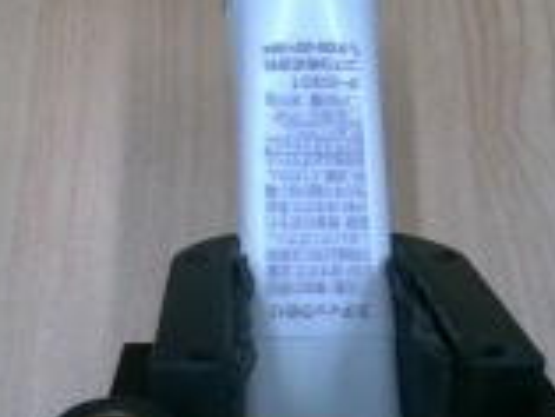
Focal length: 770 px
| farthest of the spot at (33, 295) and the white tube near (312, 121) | The spot at (33, 295) |
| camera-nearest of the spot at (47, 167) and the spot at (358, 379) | The spot at (358, 379) |
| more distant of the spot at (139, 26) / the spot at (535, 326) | The spot at (139, 26) |
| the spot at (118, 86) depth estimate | 0.162 m |
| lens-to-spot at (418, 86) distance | 0.163 m |
